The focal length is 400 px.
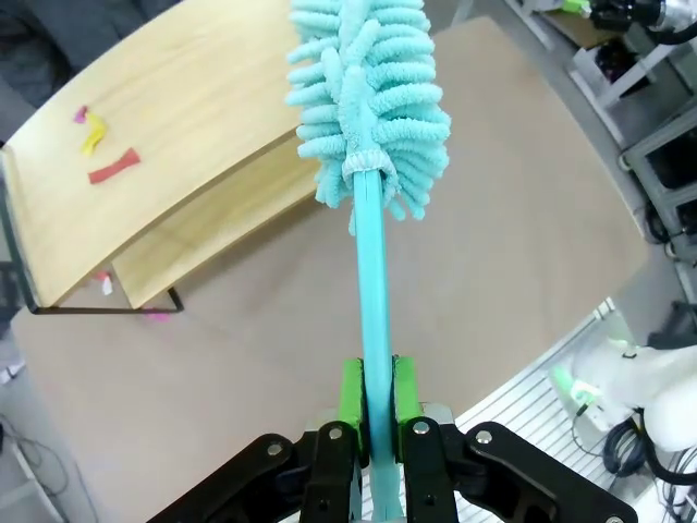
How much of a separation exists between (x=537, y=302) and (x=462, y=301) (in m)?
0.139

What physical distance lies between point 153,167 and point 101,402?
539 millimetres

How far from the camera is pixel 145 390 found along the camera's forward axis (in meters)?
0.600

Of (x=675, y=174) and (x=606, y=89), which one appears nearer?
(x=675, y=174)

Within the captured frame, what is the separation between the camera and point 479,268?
631mm

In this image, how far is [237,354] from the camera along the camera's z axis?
61.0 centimetres

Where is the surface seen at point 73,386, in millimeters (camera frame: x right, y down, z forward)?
(-533, 222, 595)

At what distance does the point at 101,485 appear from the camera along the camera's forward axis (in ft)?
1.894

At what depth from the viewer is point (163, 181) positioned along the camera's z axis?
0.288m

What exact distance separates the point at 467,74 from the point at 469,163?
0.187 m

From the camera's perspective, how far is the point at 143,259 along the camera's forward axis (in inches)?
18.08

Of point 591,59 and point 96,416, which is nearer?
point 96,416

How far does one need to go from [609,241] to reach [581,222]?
0.244ft

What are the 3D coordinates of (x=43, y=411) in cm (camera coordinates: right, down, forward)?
(-152.3, 69.5, 141.3)

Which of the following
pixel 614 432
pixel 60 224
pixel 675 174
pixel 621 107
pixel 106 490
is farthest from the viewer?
pixel 621 107

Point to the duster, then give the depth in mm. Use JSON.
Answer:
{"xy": [370, 109], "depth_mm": 121}

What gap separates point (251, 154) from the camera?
29.1cm

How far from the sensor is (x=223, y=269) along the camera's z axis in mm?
622
